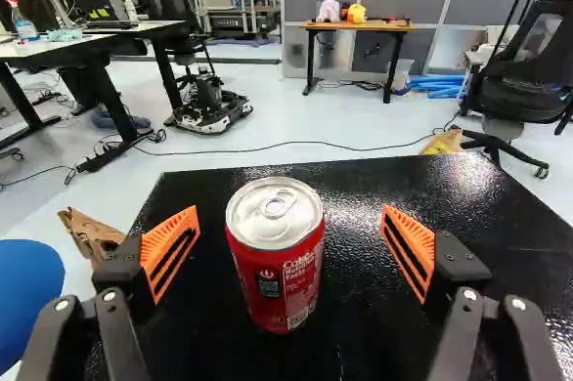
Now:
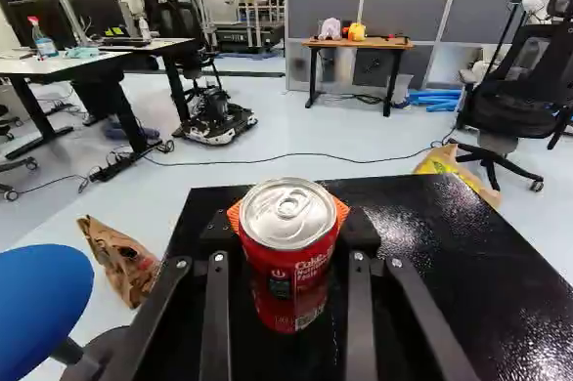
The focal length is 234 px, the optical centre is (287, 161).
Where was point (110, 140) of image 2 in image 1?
[100, 129]
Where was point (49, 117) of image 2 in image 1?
[35, 107]
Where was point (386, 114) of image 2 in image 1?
[386, 101]
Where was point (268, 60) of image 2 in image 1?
[264, 46]
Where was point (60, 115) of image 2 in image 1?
[47, 105]
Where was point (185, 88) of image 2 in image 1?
[177, 75]
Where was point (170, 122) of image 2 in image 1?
[162, 111]
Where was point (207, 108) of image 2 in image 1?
[200, 95]
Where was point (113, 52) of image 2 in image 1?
[98, 34]
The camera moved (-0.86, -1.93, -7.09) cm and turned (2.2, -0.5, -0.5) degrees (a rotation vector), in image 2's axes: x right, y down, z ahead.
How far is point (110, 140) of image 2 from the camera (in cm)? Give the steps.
Same point in image 1: (100, 129)
Lens distortion: small
Corrected for the turn = (100, 129) rotated by (-2.2, 0.5, 0.5) degrees = (104, 137)
Disparity in x = 104 − 110 = -6 px, too small to triangulate
Estimated depth ≈ 217.8 cm
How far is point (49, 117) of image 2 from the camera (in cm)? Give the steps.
Same point in image 1: (35, 107)
Lens distortion: too large to triangulate
Estimated depth ≈ 262.1 cm
